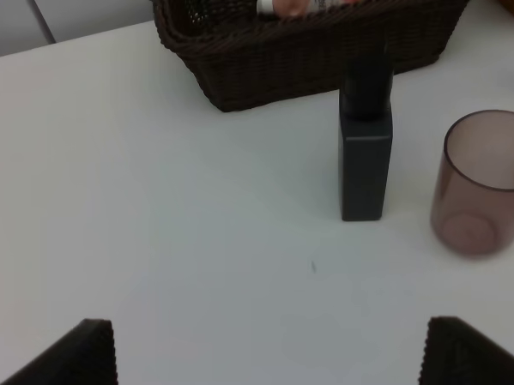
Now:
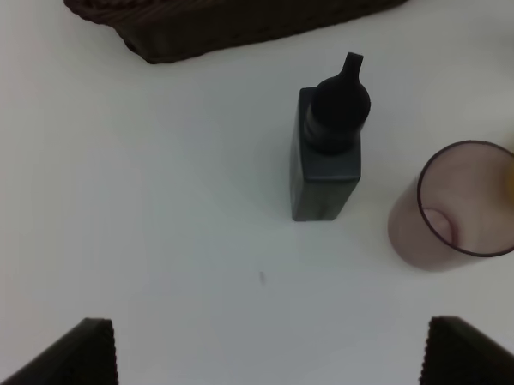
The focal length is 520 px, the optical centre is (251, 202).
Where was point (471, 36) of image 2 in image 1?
[498, 81]
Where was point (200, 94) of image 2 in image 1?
[261, 131]
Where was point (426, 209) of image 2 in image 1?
[470, 212]
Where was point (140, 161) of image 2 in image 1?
[209, 179]
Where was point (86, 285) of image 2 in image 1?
[155, 273]
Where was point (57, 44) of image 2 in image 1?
[151, 103]
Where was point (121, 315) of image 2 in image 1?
[183, 299]
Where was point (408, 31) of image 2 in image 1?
[441, 80]
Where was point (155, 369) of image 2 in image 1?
[211, 345]
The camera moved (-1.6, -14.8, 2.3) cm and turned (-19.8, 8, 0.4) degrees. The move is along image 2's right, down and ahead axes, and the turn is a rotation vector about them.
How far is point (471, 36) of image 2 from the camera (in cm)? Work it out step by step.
In image 1: (498, 81)
Lens distortion: small
With the camera's turn undone = (498, 81) rotated by (19.8, -8, -0.4) degrees = (442, -122)
Disparity in y = -122 - 36 = -158 px
Pixels from centre = -122 - 202 = -324 px
Depth = (focal length · move down - pixels from centre · move ahead) / disparity = (520 · (-14.8) - (-324) · 2.3) / (-158) = (-7696 - (-745.2)) / (-158) = -6950.8 / (-158) = 44.0 cm
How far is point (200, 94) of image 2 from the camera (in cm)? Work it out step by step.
In image 1: (261, 131)
Lens distortion: small
With the camera's turn undone = (261, 131) rotated by (19.8, -8, -0.4) degrees = (183, -71)
Disparity in y = -71 - 94 = -165 px
Pixels from centre = -71 - 202 = -273 px
Depth = (focal length · move down - pixels from centre · move ahead) / disparity = (520 · (-14.8) - (-273) · 2.3) / (-165) = (-7696 - (-627.9)) / (-165) = -7068.1 / (-165) = 42.8 cm
